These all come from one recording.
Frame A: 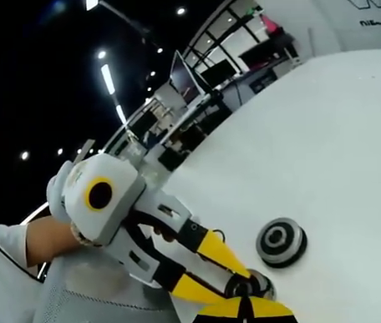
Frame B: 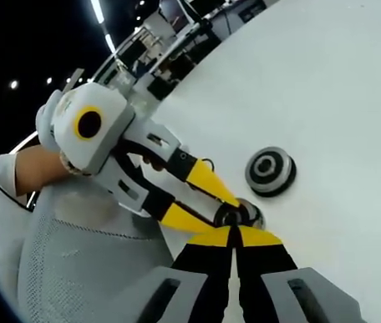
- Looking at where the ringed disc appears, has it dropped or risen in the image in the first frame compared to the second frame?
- Dropped.
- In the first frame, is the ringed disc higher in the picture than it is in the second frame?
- No.
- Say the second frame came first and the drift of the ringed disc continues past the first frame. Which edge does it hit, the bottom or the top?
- The bottom.
